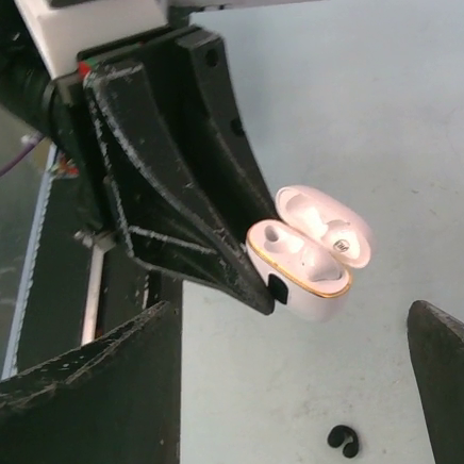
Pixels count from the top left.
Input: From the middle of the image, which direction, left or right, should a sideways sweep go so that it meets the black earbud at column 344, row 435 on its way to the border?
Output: right
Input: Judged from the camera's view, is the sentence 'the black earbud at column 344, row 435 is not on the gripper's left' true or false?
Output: true
